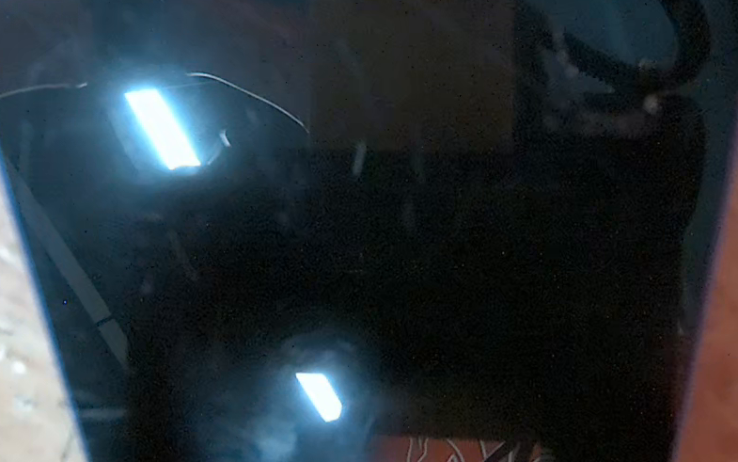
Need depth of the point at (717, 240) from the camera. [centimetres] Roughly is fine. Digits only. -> 6
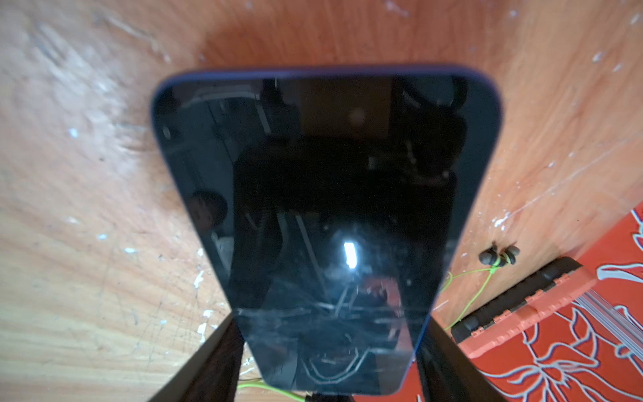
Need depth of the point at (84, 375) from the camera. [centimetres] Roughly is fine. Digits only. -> 12
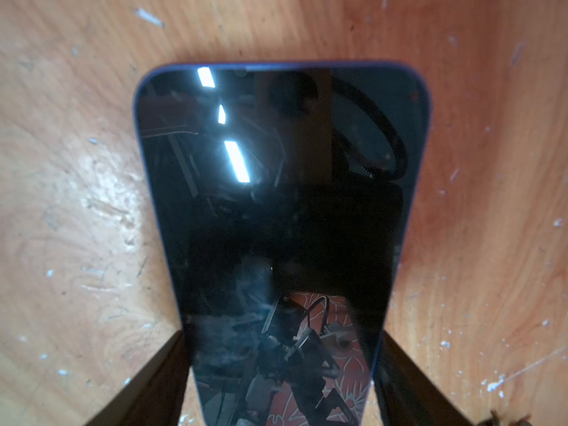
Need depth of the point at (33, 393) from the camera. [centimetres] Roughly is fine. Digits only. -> 9
